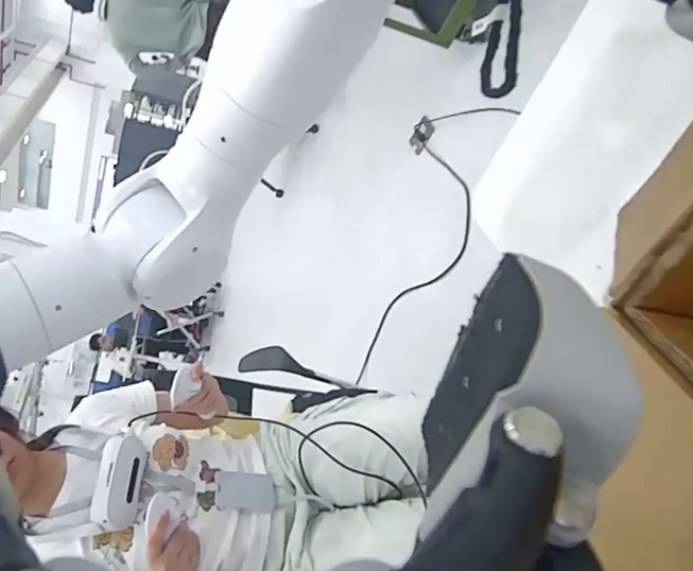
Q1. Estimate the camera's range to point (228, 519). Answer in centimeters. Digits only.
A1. 91.3

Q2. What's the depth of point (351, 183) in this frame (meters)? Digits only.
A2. 2.413

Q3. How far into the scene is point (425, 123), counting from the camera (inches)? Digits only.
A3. 76.6

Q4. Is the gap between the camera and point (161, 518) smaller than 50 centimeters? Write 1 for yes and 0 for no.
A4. 0

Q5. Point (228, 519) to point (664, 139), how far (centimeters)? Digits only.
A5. 86.0

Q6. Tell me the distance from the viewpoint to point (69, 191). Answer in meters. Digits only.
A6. 5.489

